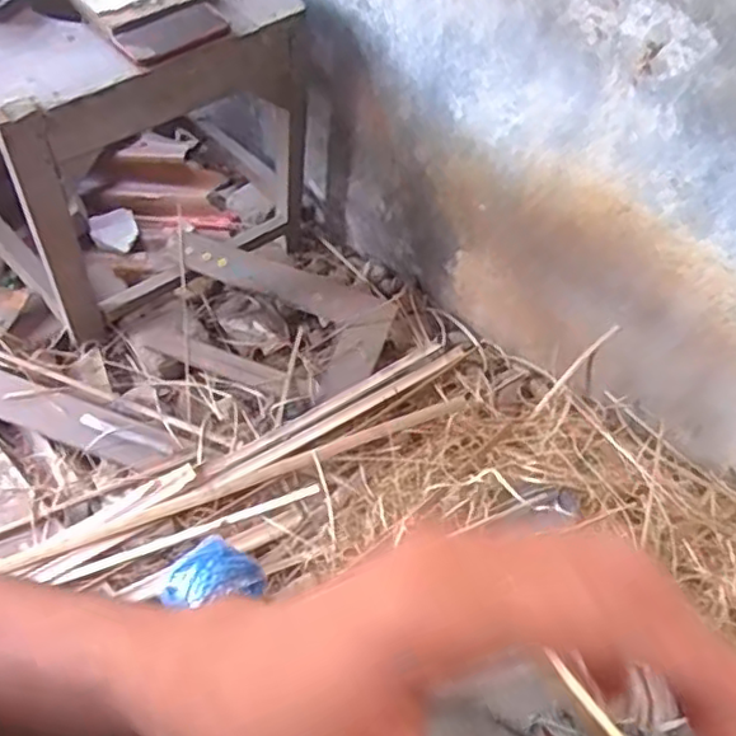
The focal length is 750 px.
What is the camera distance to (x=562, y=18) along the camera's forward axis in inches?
31.44

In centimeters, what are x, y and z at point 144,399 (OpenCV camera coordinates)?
(-32.6, 4.6, 108.5)

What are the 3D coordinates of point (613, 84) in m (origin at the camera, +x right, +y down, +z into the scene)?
(0.256, -0.296, 0.793)

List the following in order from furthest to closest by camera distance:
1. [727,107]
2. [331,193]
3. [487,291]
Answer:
1. [331,193]
2. [487,291]
3. [727,107]

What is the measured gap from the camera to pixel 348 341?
1.128m

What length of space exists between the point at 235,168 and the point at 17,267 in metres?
0.444

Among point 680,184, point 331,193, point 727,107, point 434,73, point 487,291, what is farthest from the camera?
point 331,193

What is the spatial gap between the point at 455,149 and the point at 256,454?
1.619 ft

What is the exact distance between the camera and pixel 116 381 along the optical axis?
1.126 m

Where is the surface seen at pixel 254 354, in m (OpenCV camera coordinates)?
(-0.176, -0.022, 1.163)

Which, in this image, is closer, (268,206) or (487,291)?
(487,291)

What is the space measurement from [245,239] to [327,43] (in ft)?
1.236

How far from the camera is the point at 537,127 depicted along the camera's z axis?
899mm

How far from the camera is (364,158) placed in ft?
3.835

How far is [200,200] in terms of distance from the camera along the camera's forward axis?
1.385 meters

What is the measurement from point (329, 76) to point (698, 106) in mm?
535

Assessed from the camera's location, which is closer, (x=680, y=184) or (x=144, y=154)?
(x=680, y=184)

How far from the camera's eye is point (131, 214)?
4.516 ft

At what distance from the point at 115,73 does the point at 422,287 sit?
1.811 feet

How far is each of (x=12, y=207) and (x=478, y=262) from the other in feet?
2.530

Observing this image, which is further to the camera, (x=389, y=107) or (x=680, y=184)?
(x=389, y=107)

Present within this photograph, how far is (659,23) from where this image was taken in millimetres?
725

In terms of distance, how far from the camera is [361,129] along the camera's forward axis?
113.7 centimetres
